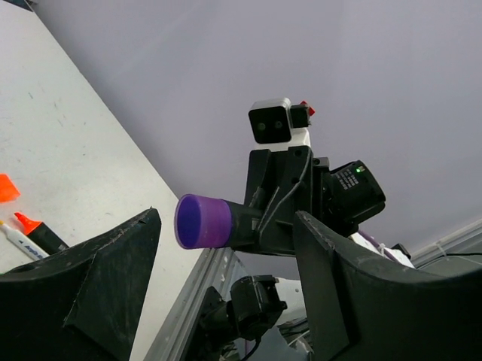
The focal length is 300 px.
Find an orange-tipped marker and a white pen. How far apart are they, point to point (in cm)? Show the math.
Orange-tipped marker: pixel (42, 236), depth ≈ 34.9 cm
White pen: pixel (16, 236), depth ≈ 33.0 cm
Offset in the image plane ≈ 1.8 cm
Depth offset = 34.9 − 33.0 = 1.9 cm
Total distance = √(offset in the image plane² + depth offset²) = √(1.8² + 1.9²) = 2.6 cm
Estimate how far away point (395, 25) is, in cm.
61.5
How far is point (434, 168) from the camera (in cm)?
67.9
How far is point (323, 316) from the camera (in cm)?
9.6
